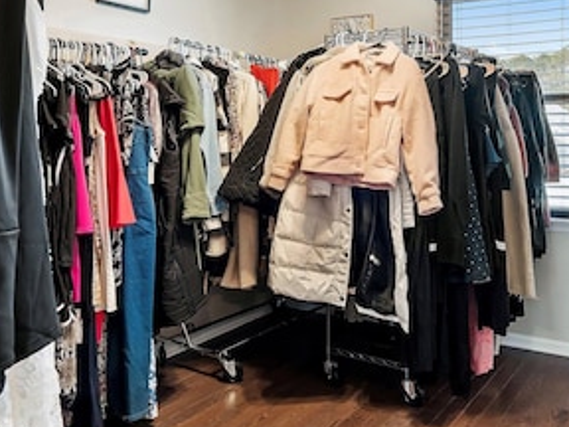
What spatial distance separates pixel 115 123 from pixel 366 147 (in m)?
0.96

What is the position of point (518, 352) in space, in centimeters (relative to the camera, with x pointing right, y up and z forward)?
(130, -76, 321)

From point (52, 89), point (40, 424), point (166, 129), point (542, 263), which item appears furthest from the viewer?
point (542, 263)

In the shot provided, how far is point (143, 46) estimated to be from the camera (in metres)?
3.15

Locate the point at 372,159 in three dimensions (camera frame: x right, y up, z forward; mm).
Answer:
(350, 216, 2268)

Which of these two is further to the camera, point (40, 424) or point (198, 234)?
point (198, 234)

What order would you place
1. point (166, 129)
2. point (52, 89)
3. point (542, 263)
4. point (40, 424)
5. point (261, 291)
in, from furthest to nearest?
point (261, 291) → point (542, 263) → point (166, 129) → point (52, 89) → point (40, 424)

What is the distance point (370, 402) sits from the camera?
2.71 m

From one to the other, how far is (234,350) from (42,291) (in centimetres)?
256

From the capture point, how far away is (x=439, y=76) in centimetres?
236

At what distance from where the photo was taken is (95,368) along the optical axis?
2.39 metres

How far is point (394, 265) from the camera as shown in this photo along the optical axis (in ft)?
7.84

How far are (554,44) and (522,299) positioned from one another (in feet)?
4.57

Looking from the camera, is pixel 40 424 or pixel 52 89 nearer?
pixel 40 424

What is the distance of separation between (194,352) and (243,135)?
4.09 feet

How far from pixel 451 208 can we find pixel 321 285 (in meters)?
0.63

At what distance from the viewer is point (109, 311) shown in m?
2.32

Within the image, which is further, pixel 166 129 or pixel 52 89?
pixel 166 129

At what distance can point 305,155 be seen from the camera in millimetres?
2399

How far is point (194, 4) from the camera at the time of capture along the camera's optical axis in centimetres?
344

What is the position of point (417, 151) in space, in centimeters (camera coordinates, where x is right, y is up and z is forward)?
(52, 24, 223)

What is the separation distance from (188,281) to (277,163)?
2.12ft

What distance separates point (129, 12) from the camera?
311 cm
